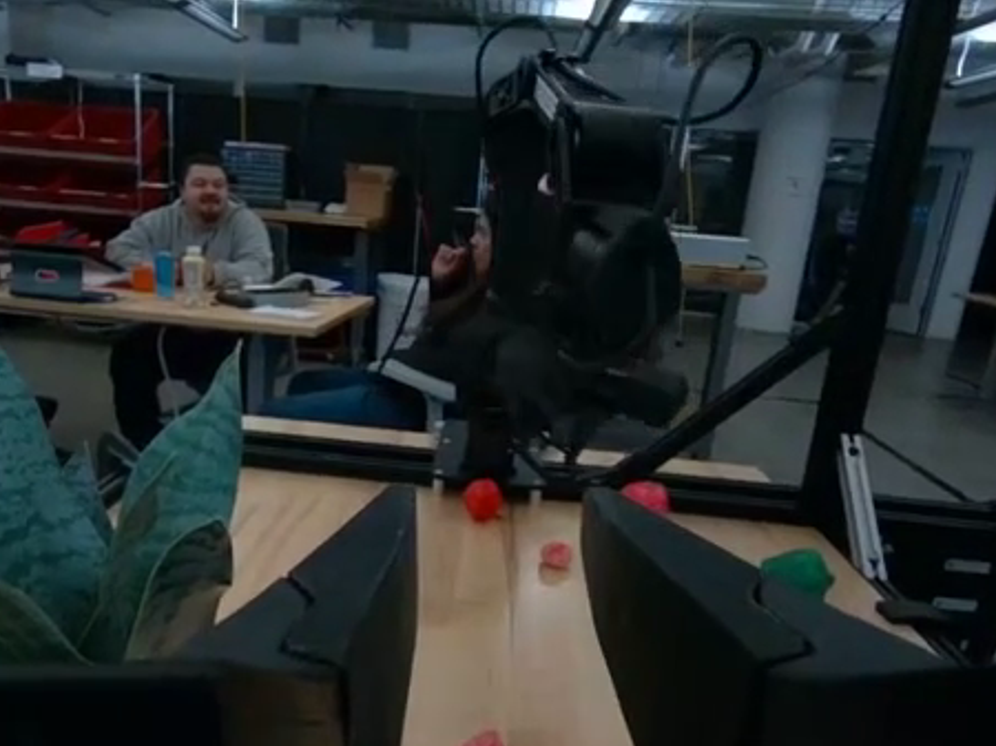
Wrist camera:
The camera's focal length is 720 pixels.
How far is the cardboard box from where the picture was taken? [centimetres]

483.3 centimeters

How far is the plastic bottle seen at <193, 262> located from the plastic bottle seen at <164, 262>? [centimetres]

11.9 centimeters

